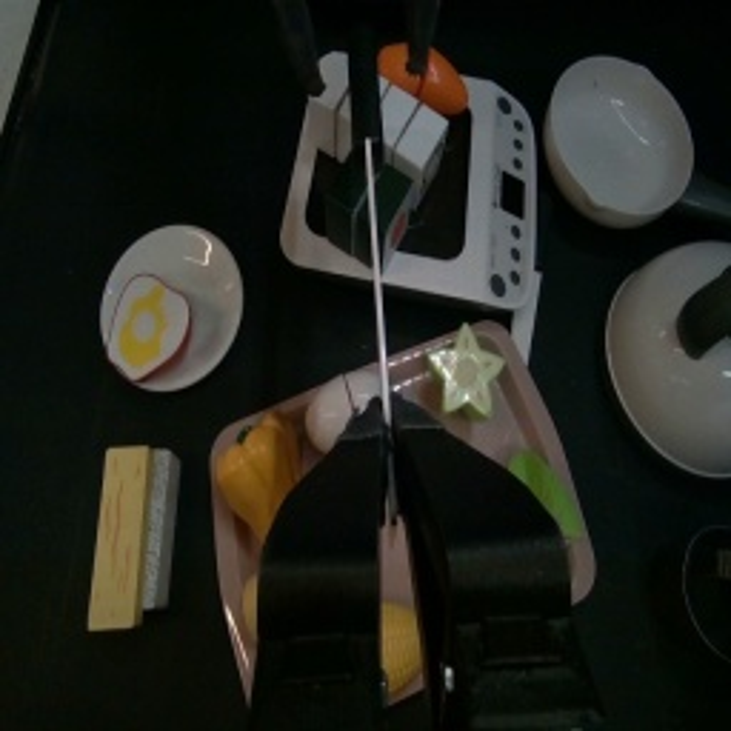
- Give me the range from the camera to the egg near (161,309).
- Around 0.28 m.
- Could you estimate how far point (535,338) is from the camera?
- The camera is 0.32 m from point (535,338).
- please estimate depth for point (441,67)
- The depth is 0.31 m.
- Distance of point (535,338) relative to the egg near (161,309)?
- Best guess: 0.25 m.
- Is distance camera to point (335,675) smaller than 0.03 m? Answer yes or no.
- no
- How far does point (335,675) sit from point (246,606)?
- 0.19 m
